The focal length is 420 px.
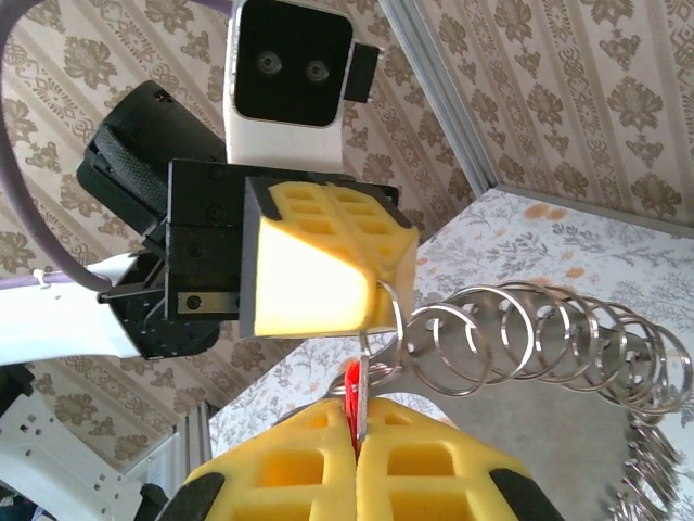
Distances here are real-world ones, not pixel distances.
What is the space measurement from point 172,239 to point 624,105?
56.6 cm

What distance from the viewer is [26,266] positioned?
662mm

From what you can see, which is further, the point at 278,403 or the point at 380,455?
the point at 278,403

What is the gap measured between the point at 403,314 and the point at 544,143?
67.6 cm

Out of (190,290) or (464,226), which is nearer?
(190,290)

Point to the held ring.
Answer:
[393,315]

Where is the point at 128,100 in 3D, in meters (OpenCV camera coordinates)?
(-0.111, -0.080, 0.211)

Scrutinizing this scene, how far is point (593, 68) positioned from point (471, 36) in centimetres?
21.3

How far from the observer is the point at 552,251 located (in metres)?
0.62

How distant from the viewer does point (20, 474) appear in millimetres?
385

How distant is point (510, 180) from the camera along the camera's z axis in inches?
33.44

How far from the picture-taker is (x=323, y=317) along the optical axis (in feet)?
0.36

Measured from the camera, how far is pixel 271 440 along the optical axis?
73mm

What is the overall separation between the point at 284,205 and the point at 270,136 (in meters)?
0.05

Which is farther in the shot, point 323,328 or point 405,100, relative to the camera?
point 405,100

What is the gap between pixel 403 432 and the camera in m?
0.07

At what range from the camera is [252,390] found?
2.561 ft

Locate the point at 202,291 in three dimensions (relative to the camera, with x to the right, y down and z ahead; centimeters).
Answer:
(-6.1, 1.3, 17.4)
